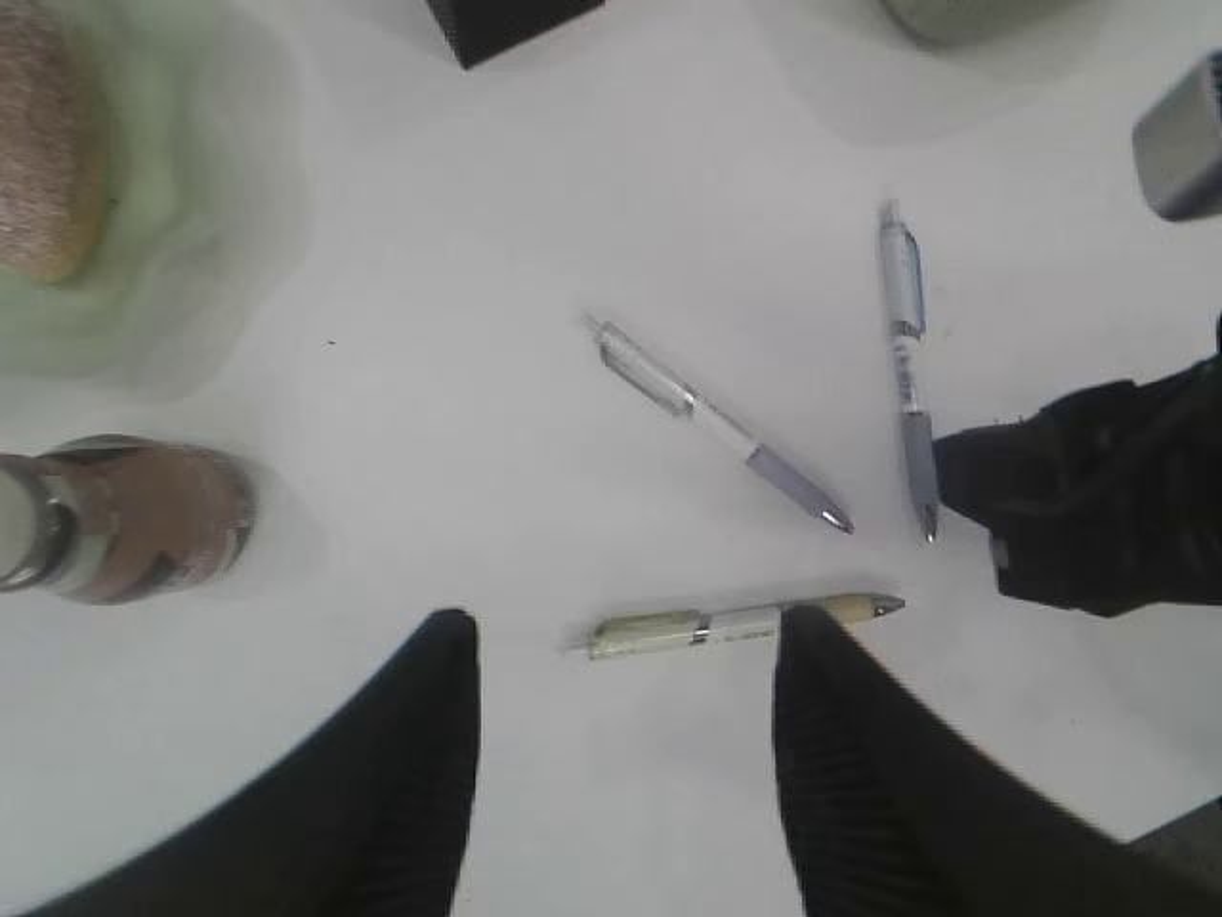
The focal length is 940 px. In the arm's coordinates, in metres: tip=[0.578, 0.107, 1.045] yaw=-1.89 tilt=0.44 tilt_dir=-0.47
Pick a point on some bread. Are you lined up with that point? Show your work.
Bread: at (52, 157)
Going straight down, the gripper lands at: (572, 547)
Offset right in the image: about -0.192 m
Offset up in the image: about 0.145 m
Image right, in the arm's axes = (cos(yaw), sin(yaw)) = (cos(-1.89), sin(-1.89)) = (-0.314, -0.949)
Image up, in the arm's axes = (-sin(yaw), cos(yaw)) = (0.949, -0.314)
Move = offset right * image right + offset up * image up = -0.192 * (-0.314, -0.949) + 0.145 * (0.949, -0.314) = (0.198, 0.137) m
Target = tip + move = (0.578, 0.107) + (0.198, 0.137) = (0.776, 0.244) m
Length of the move = sqrt(0.198^2 + 0.137^2) = 0.241 m
Lined up (within 0.02 m)? 0.241 >= 0.02, so no
